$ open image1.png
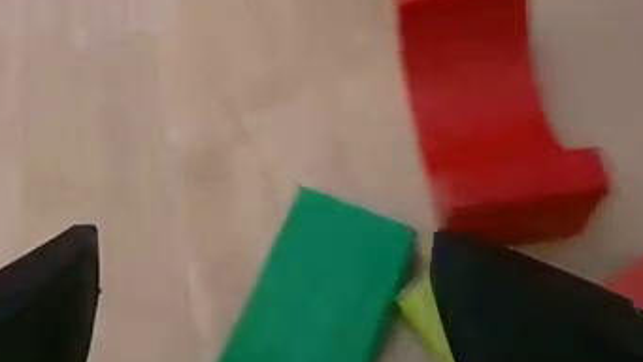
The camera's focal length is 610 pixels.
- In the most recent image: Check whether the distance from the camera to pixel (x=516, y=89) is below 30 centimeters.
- Yes.
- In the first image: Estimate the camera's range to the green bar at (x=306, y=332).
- ~13.4 centimeters.
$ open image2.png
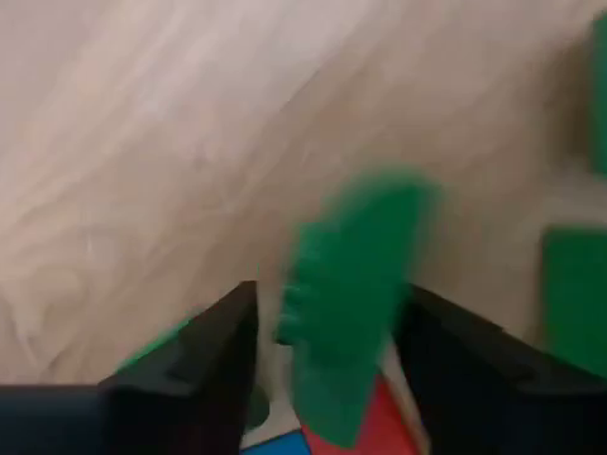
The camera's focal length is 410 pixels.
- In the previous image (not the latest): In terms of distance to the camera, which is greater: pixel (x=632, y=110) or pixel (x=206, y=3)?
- Pixel (x=206, y=3).
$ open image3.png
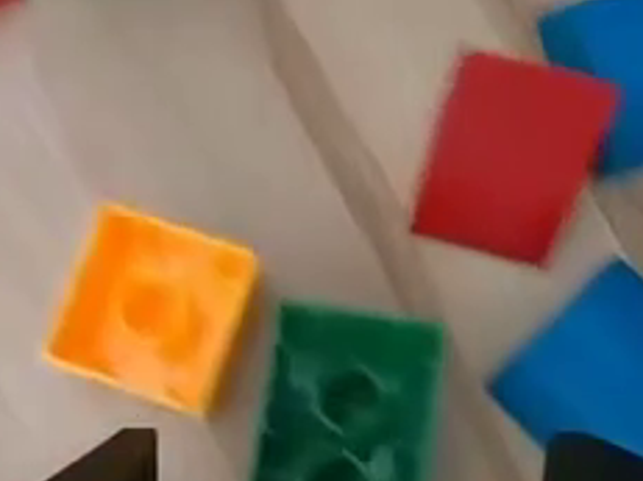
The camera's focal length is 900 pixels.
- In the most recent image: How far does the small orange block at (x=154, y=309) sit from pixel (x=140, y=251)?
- ~1.2 centimeters.
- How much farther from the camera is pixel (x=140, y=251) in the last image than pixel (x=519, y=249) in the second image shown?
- 6.1 centimeters.
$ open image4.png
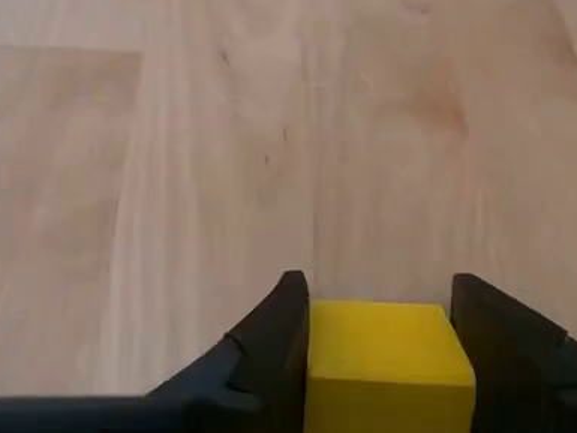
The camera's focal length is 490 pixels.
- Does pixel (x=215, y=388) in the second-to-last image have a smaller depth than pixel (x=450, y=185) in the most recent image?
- No.
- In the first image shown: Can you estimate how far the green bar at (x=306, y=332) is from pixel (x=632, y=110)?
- ~9.3 centimeters.
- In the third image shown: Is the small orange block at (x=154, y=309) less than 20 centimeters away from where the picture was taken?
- Yes.
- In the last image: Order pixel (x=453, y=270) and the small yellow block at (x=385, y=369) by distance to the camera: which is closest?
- The small yellow block at (x=385, y=369).
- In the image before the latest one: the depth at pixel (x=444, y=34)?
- ~20.4 centimeters.
